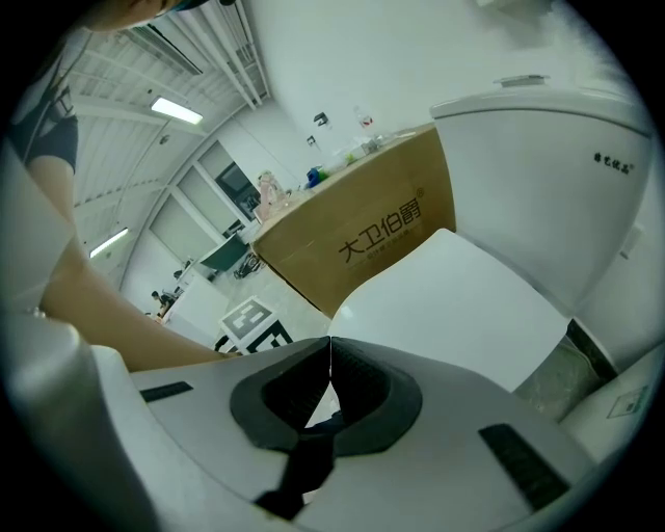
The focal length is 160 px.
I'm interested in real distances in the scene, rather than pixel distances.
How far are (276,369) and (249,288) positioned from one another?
2250mm

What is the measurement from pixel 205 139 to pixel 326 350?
4.818 meters

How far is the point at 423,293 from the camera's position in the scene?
0.978 ft

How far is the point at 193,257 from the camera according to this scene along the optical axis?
387.2 cm

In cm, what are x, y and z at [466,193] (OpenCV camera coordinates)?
(28.9, -14.9, 26.3)

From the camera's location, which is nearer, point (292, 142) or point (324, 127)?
point (324, 127)

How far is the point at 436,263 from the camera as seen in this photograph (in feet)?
1.043

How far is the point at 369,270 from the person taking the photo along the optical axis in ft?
2.034

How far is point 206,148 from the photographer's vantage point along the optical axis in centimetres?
269.4

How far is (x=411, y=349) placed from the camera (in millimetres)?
244

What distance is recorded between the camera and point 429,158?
42.8 centimetres

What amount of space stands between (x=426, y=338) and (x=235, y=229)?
15.853ft

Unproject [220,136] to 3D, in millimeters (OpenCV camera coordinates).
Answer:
(-2605, -2965, 2637)

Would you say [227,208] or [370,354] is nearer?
[370,354]

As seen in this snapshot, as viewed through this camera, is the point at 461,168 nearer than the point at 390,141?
Yes

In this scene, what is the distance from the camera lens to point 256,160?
3.102m

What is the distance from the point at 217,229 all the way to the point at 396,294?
16.310 feet
